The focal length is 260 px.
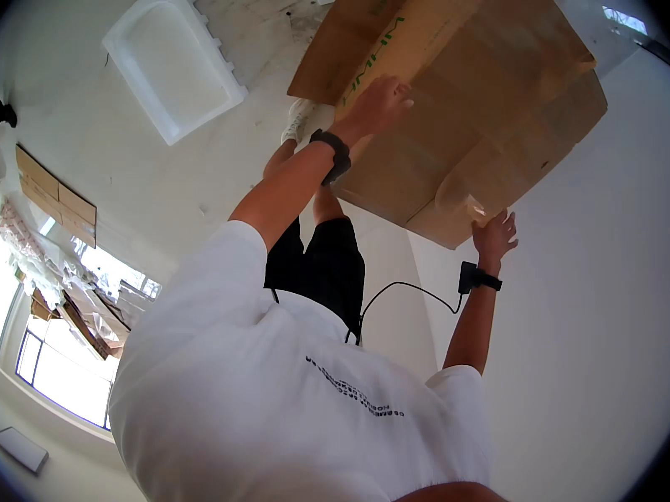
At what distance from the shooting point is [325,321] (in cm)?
51.1

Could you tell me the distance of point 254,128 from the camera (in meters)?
1.020

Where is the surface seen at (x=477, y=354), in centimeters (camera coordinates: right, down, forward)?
(26.2, 19.4, 39.7)

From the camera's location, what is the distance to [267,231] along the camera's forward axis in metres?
0.344

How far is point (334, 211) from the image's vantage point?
88.2cm

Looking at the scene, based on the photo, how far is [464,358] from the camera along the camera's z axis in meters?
0.401

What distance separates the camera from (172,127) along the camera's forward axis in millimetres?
888

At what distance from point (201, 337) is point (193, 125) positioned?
107.8 centimetres

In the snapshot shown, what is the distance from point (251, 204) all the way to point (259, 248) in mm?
75

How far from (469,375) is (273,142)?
109.9 centimetres

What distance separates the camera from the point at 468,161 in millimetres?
533

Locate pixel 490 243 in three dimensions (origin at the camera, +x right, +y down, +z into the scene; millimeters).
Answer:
(331, -12, 479)

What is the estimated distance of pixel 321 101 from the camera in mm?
883

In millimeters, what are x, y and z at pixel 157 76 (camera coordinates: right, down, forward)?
(-775, -755, 729)

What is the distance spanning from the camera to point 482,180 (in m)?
0.579
